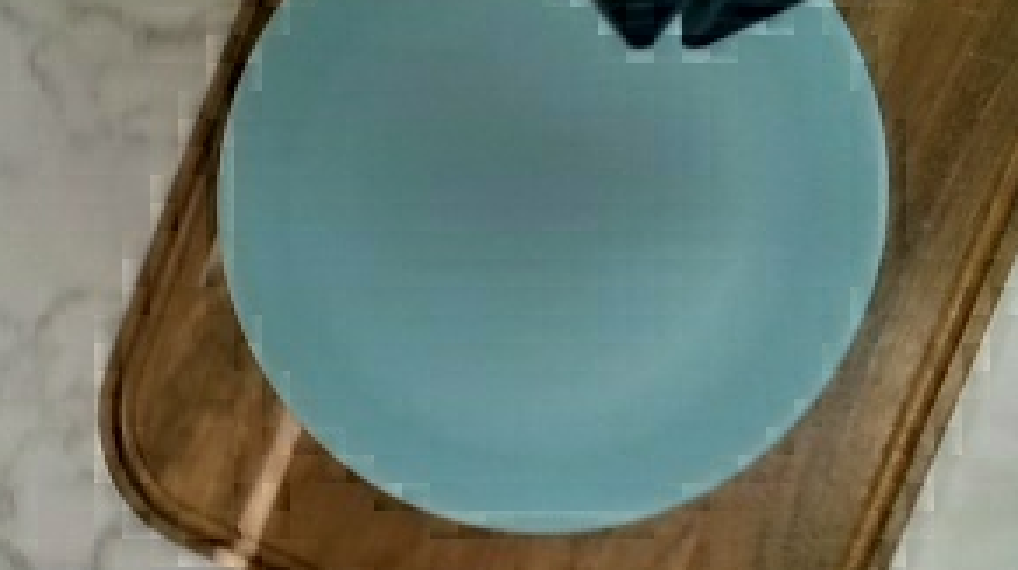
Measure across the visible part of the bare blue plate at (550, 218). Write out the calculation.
Physical size ≈ 25.1 cm
Edges: (227, 139), (855, 324)
Size in the image = sqrt((855 - 227)^2 + (324 - 139)^2) = 655 px
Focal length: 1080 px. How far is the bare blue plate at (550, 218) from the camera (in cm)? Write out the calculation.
Distance from the camera = focal length * physical size / size in the image = 1080 * 25.1 / 655 = 41.4 cm
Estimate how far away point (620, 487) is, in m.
0.405
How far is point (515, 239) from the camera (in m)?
0.427
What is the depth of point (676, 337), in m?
0.412
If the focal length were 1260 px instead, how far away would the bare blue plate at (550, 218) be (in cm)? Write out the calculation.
Distance from the camera = focal length * physical size / size in the image = 1260 * 25.1 / 655 = 48.3 cm
